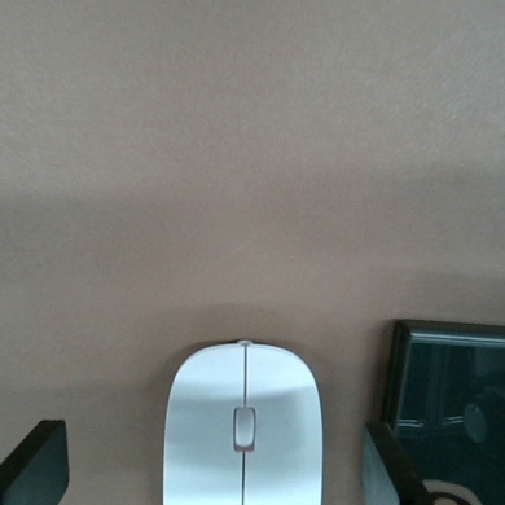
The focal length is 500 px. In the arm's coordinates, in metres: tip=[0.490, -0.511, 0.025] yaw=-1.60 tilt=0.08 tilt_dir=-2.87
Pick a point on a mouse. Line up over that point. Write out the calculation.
Mouse: pixel (242, 455)
Going straight down, the gripper lands at: (215, 444)
Offset right in the picture ≈ 0.009 m
Offset up in the picture ≈ -0.004 m
Picture right, in the arm's axes = (cos(yaw), sin(yaw)) = (cos(-1.60), sin(-1.60)) = (-0.029, -1.000)
Picture up, in the arm's axes = (-sin(yaw), cos(yaw)) = (1.000, -0.029)
Move = offset right · picture right + offset up · picture up = 0.009 · (-0.029, -1.000) + (-0.004) · (1.000, -0.029) = (-0.004, -0.009) m
Target = tip + move = (0.490, -0.511) + (-0.004, -0.009) = (0.486, -0.520) m
Length of the move = √((-0.004)² + (-0.009)²) = 0.010 m
Lined up to begin with (within 0.02 m)? 0.010 < 0.02, so yes
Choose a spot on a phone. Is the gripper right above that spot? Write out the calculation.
Phone: pixel (492, 421)
Going straight down, the gripper lands at: (215, 444)
Offset right in the picture ≈ 0.099 m
Offset up in the picture ≈ 0.000 m
Picture right, in the arm's axes = (cos(yaw), sin(yaw)) = (cos(-1.60), sin(-1.60)) = (-0.029, -1.000)
Picture up, in the arm's axes = (-sin(yaw), cos(yaw)) = (1.000, -0.029)
Move = offset right · picture right + offset up · picture up = 0.099 · (-0.029, -1.000) + 0.000 · (1.000, -0.029) = (-0.003, -0.099) m
Target = tip + move = (0.490, -0.511) + (-0.003, -0.099) = (0.487, -0.610) m
Length of the move = √((-0.003)² + (-0.099)²) = 0.099 m
Lined up (within 0.02 m)? 0.099 ≥ 0.02, so no
